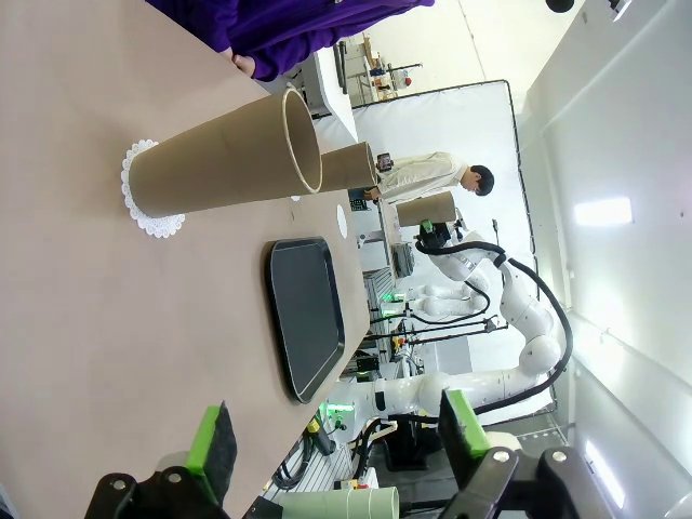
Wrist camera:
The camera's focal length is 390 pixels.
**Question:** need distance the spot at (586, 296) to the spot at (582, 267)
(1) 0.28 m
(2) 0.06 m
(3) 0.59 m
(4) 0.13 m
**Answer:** (1) 0.28 m

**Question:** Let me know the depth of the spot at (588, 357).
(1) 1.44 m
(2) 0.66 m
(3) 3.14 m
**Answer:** (3) 3.14 m

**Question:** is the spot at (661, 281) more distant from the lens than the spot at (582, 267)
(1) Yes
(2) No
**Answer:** (2) No

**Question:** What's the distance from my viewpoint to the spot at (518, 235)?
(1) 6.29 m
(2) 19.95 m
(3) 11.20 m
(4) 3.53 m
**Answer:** (4) 3.53 m

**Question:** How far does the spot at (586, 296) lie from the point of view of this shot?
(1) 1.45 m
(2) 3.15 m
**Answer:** (2) 3.15 m

